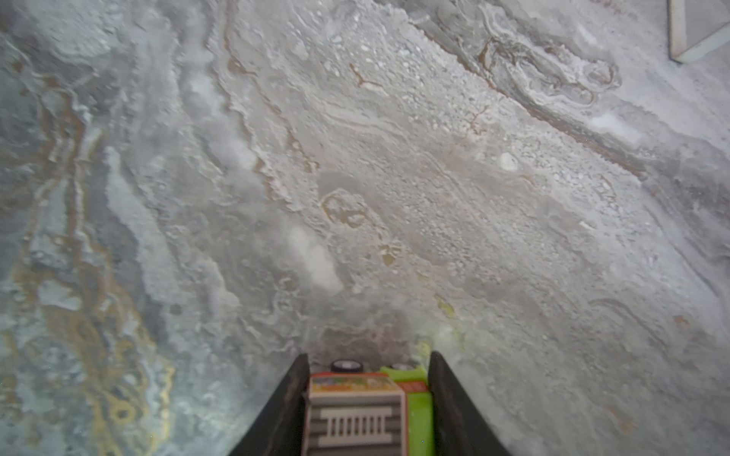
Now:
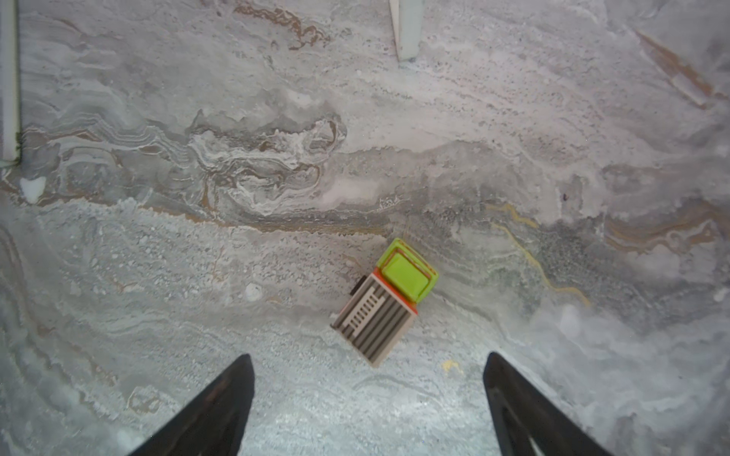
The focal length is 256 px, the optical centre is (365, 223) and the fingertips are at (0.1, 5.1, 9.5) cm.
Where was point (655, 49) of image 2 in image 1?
out of view
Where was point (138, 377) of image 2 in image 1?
[346, 180]
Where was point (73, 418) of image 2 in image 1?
[233, 184]
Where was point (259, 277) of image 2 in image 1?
[518, 152]
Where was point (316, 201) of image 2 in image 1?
[585, 118]
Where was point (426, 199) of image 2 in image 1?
[676, 169]
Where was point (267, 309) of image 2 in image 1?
[518, 185]
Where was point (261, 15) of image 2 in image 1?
out of view
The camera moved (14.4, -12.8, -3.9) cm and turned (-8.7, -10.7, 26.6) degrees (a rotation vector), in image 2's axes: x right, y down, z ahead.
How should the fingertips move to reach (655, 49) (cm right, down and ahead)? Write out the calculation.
Match in image 1: out of view, so can't triangulate
Depth ≈ 14.1 cm
Right of the camera ≈ 16.1 cm
Down from the camera ≈ -9.0 cm
From the fingertips = (right, down, depth) - fingertips = (16.1, -9.0, 14.1) - (0.1, 5.1, 9.5) = (16.0, -14.1, 4.6) cm
Between the fingers? no
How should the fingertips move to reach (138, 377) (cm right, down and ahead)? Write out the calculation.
Match in image 1: (346, 180)
Lens distortion: small
With the camera's turn undone = (346, 180) rotated by (8.7, 10.7, -26.6) degrees = (366, 143)
Parallax in y = 143 - 377 = -234 px
Pixels from centre = 143 - 223 = -80 px
Depth = (focal length × move down - pixels from centre × move ahead) / parallax = (256 × (-12.8) - (-80) × (-3.9)) / (-234) = (-3276.8 - 312) / (-234) = -3588.8 / (-234) = 15.3 cm
Right of the camera ≈ -13.6 cm
Down from the camera ≈ 8.6 cm
From the fingertips = (right, down, depth) - fingertips = (-13.6, 8.6, 15.3) - (0.1, 5.1, 9.5) = (-13.7, 3.5, 5.8) cm
Between the fingers? no
